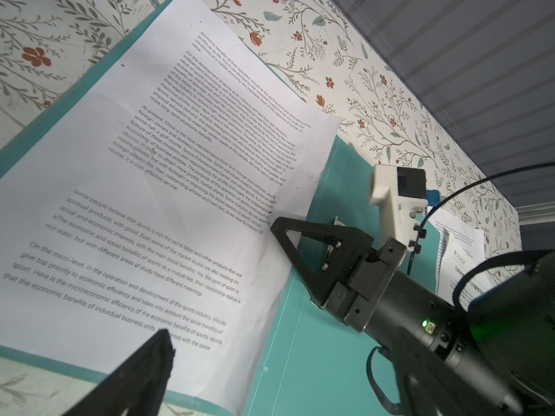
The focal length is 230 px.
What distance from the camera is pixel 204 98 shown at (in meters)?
0.228

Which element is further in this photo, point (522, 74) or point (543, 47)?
point (522, 74)

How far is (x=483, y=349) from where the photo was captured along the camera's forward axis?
140 millimetres

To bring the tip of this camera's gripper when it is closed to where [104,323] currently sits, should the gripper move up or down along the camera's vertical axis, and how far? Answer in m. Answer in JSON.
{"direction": "down", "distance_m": 0.022}

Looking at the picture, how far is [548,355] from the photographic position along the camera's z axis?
0.371ft

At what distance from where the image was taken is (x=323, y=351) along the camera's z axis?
240 mm

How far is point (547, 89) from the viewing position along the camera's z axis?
42.4 cm

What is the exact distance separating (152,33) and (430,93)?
0.538 meters

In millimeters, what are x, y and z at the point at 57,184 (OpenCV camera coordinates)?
(-149, -15, 161)

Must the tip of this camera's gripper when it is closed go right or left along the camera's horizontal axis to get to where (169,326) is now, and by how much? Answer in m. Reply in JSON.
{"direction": "left", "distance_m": 0.082}

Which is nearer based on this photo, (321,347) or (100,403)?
(100,403)

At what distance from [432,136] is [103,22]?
54.0 cm

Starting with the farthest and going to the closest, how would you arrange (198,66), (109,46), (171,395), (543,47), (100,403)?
(543,47) > (198,66) > (109,46) > (171,395) > (100,403)

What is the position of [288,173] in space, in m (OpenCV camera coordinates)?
(0.012, -0.037, 0.264)

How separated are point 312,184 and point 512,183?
705 mm

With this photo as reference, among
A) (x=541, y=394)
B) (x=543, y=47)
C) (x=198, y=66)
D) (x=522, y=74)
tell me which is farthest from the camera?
(x=522, y=74)

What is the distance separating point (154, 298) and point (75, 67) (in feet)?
0.570

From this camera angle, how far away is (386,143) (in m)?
0.380

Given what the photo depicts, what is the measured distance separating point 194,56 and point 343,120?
0.206m

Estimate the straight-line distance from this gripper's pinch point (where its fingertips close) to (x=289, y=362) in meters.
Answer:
0.152

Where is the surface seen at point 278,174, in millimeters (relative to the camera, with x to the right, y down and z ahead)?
(2, -34, 256)

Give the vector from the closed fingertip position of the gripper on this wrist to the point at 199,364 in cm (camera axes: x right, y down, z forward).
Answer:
(-6.1, 6.2, 8.8)

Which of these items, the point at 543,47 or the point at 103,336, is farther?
the point at 543,47

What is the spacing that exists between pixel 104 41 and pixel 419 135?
1.596 feet

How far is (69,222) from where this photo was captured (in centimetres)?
16.0

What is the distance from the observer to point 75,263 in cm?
15.7

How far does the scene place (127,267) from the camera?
0.563ft
